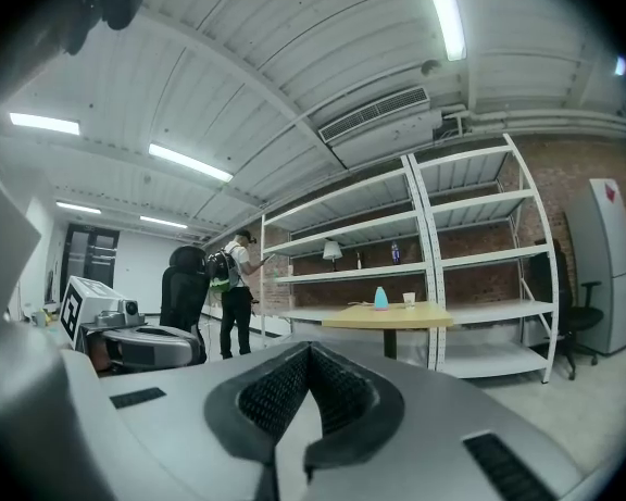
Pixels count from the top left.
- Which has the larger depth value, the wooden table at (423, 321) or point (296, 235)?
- Point (296, 235) is more distant.
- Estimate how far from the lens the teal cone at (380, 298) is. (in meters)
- That's 0.90 metres.
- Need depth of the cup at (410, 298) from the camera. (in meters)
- The depth is 0.84 metres.
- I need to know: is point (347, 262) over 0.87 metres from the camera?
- Yep.
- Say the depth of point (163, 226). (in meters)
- Around 3.79 metres.
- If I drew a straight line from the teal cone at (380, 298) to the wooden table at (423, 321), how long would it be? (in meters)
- I get 0.36 metres.
